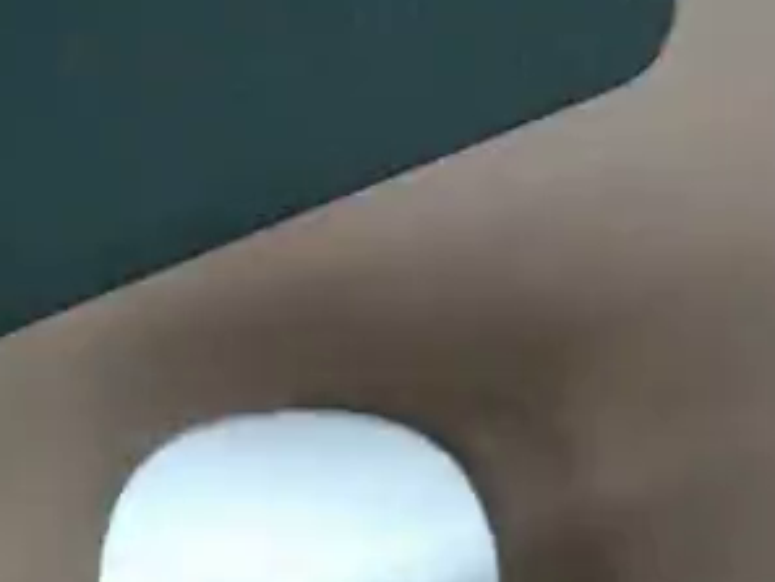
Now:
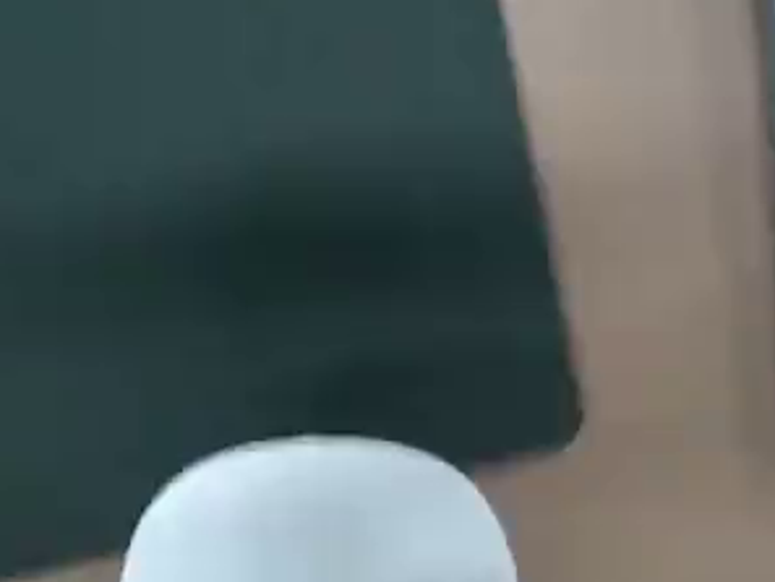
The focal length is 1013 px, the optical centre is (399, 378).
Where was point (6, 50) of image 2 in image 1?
out of view
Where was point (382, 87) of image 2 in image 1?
out of view
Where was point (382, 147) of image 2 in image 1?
out of view
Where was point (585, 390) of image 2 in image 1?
out of view
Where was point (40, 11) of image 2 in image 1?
out of view
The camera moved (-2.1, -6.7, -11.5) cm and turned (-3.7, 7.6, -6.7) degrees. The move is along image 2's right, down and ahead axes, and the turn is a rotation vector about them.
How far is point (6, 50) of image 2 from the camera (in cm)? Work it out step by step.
Same point in image 1: out of view, so can't triangulate
Estimated depth ≈ 22.4 cm
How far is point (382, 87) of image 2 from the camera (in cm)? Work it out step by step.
Same point in image 1: out of view, so can't triangulate
Estimated depth ≈ 22.8 cm
